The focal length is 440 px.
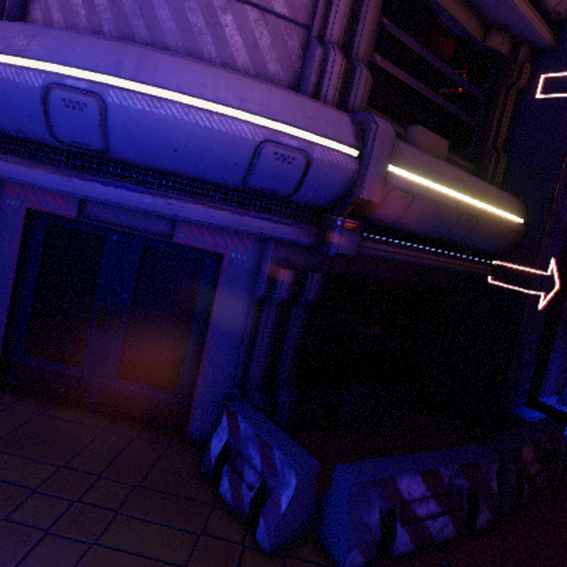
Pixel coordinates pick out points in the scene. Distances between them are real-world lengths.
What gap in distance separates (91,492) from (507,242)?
25.5ft

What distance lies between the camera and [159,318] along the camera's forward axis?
6230 mm

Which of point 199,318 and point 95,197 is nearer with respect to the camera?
point 95,197

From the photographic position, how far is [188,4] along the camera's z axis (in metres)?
4.93

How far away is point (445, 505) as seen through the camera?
17.1 feet

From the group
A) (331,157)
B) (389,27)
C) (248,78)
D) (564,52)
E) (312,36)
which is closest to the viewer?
(248,78)

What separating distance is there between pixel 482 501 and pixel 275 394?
9.73 ft

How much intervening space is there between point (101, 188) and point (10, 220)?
7.73 feet

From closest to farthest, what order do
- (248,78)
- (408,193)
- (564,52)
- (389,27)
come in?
(248,78) < (408,193) < (389,27) < (564,52)

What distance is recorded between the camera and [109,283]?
6216 mm

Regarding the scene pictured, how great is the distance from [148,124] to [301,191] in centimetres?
175

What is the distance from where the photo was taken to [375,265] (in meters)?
7.51

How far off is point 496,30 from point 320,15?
4615mm

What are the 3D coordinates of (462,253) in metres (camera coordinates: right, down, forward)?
(3.39, -0.59, 7.95)

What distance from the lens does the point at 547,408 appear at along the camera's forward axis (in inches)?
383

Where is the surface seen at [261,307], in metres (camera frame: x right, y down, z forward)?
(-0.27, 0.30, 5.93)

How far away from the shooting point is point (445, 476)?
520 cm

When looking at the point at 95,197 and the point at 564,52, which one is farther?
the point at 564,52

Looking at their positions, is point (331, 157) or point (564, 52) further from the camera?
point (564, 52)

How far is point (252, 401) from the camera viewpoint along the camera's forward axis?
602 centimetres

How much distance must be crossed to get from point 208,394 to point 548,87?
8452 mm

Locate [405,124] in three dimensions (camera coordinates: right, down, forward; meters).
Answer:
(2.10, -2.74, 7.13)

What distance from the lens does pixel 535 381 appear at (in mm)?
9963
